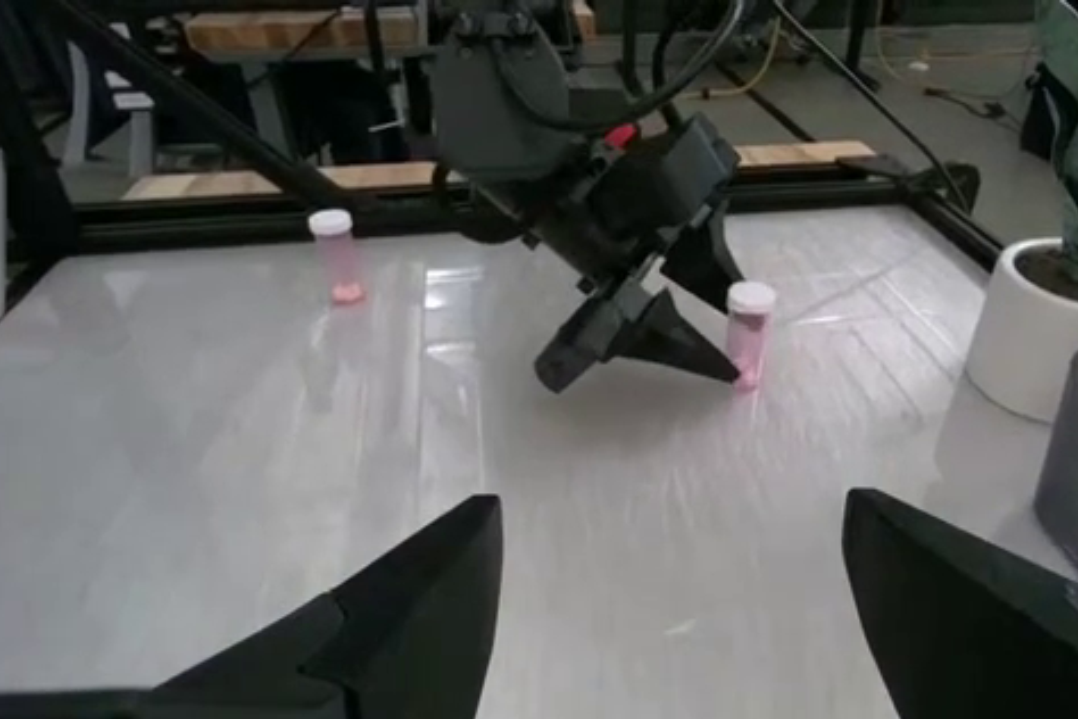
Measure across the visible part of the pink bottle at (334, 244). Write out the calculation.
Actual size ≈ 6.4 cm
Opposite edges: (328, 209), (344, 303)
Apparent size = √((344 − 328)² + (303 − 209)²) = 95 px
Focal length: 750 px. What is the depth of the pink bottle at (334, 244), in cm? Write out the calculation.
Depth = focal length × actual size ÷ apparent size = 750 × 6.4 ÷ 95 = 50.5 cm
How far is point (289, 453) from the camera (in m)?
0.394
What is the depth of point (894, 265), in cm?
57.8
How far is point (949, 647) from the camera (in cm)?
8.1
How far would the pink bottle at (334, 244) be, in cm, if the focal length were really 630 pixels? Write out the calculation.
Depth = focal length × actual size ÷ apparent size = 630 × 6.4 ÷ 95 = 42.4 cm
